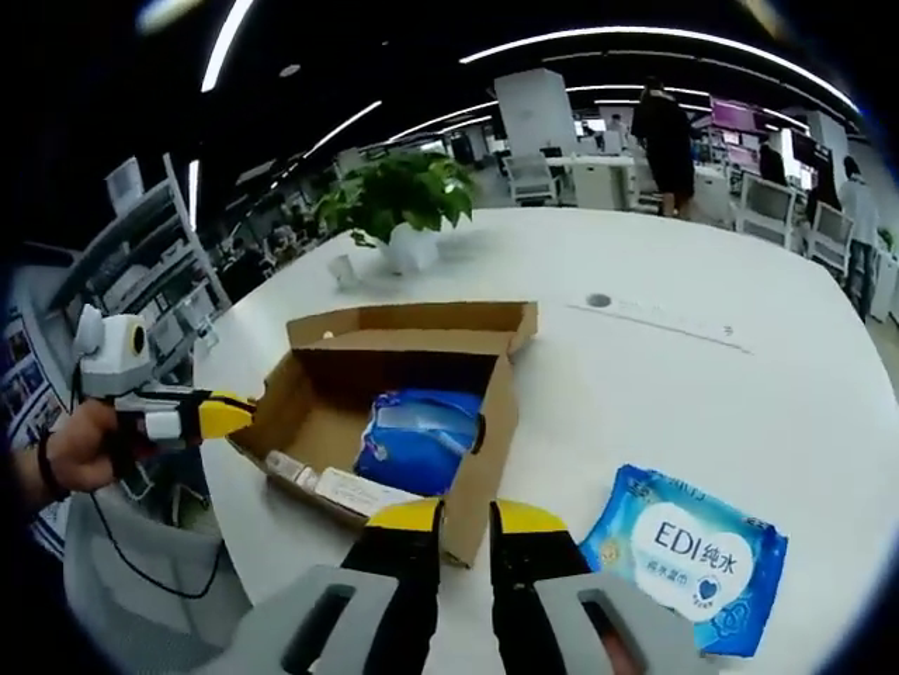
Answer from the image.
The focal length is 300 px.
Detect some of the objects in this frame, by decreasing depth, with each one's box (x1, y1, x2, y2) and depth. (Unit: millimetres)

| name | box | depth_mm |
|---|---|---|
| gray office chair | [504, 153, 559, 205] | 2687 |
| white cup | [327, 255, 360, 290] | 705 |
| green potted plant | [315, 152, 475, 273] | 546 |
| cardboard box | [232, 302, 537, 565] | 385 |
| blue wet wipes pack | [354, 388, 482, 496] | 230 |
| small white box | [315, 467, 421, 518] | 194 |

